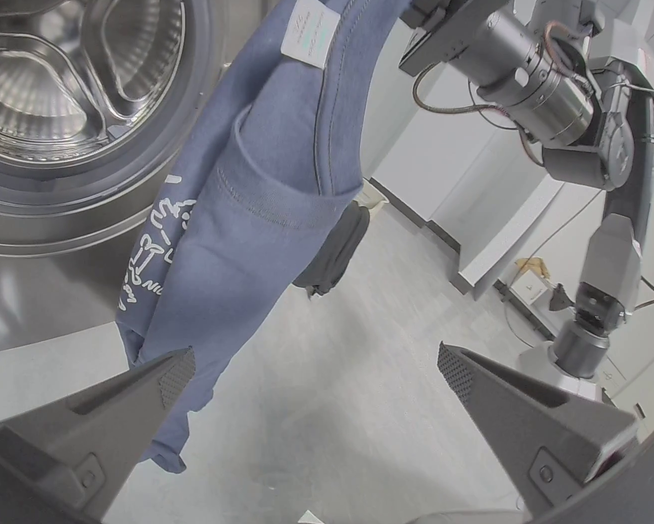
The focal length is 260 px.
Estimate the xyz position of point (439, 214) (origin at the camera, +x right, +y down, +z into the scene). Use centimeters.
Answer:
(115.9, -45.6, 252.6)

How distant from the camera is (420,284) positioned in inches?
58.76

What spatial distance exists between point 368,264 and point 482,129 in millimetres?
1783

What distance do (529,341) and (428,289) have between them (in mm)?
1404

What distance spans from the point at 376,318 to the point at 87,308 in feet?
2.945

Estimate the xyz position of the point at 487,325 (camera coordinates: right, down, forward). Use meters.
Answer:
(1.100, 0.463, 1.643)

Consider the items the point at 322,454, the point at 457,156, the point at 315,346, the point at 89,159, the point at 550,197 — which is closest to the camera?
the point at 89,159

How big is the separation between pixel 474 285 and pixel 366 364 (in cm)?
146.1

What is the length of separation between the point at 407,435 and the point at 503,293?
2230 mm

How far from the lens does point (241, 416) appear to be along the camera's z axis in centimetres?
48.3

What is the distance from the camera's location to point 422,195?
2361 millimetres

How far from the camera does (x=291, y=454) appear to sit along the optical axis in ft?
1.575

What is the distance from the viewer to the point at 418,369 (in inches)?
36.04

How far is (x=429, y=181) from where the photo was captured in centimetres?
228.9

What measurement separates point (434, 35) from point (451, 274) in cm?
210.0

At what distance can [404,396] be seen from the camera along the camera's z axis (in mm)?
776

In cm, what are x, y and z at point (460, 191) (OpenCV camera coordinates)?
(132.4, -65.9, 235.0)

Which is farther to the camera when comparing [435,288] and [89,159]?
[435,288]

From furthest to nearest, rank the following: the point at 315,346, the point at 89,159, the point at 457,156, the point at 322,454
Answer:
the point at 457,156 → the point at 315,346 → the point at 322,454 → the point at 89,159

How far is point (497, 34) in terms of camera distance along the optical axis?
0.360 ft

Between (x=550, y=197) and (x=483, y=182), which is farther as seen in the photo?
(x=483, y=182)

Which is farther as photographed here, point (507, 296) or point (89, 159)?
point (507, 296)

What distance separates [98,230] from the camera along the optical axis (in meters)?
0.275
